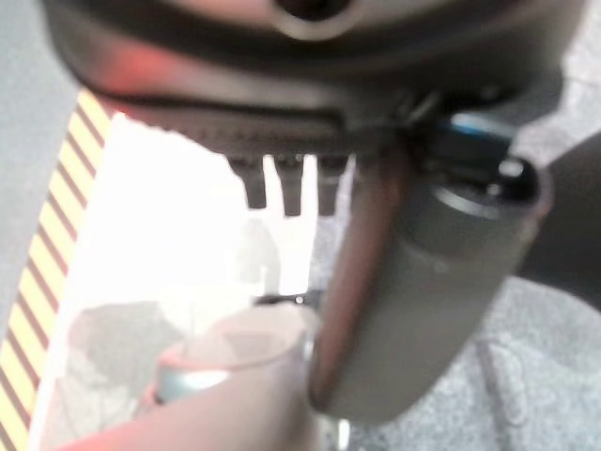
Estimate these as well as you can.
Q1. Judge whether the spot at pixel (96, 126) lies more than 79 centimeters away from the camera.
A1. No

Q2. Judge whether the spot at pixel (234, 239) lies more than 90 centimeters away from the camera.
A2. No

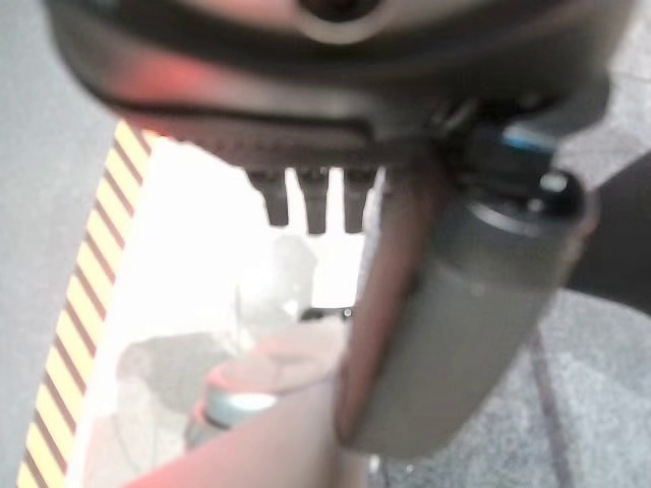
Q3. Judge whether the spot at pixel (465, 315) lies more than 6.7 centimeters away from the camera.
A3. No

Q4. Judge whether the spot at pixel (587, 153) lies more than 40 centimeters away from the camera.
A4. Yes

